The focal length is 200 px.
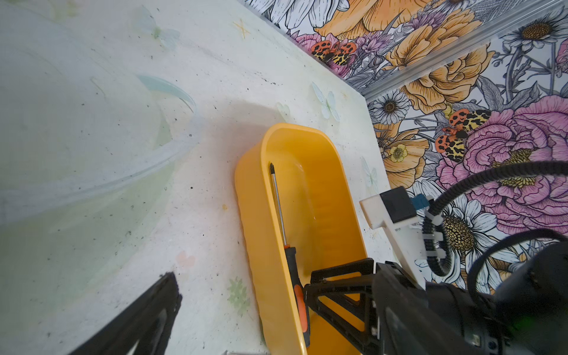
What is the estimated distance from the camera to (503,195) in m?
0.575

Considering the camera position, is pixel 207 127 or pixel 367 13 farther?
pixel 367 13

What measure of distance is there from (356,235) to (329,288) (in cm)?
10.3

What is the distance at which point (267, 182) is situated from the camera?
184mm

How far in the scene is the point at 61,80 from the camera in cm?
15.0

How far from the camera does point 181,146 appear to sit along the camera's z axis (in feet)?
0.661

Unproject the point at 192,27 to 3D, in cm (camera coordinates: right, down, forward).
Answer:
(-10.9, -17.2, 25.4)

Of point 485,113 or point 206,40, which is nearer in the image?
point 206,40

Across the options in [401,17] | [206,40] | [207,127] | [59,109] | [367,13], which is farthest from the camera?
[401,17]

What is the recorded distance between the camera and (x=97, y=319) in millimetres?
132

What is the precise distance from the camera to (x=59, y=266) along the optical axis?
0.415ft

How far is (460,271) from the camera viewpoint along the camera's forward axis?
0.637 meters

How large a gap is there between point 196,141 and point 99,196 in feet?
0.309

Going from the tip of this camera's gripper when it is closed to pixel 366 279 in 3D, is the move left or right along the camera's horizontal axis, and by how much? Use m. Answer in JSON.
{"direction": "right", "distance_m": 0.087}

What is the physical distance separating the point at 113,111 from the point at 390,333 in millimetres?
234

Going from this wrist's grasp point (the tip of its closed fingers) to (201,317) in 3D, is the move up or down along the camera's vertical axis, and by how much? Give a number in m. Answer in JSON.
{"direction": "down", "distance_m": 0.069}

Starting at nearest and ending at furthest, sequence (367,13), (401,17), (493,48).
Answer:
(367,13), (401,17), (493,48)

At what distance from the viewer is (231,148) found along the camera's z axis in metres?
0.245

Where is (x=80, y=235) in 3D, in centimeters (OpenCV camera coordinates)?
(-13.6, 4.1, 13.6)

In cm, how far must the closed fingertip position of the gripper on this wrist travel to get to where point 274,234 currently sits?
8.1

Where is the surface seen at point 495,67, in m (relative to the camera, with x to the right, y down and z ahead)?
(0.649, -0.290, 0.590)

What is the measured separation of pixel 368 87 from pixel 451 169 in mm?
402

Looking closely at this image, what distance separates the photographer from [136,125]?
7.02 inches

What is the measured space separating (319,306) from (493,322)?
14.6 cm

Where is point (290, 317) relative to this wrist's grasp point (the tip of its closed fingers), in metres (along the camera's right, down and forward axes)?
(0.011, 0.063, 0.072)

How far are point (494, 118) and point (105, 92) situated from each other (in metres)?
0.902

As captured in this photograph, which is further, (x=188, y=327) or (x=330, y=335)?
(x=330, y=335)
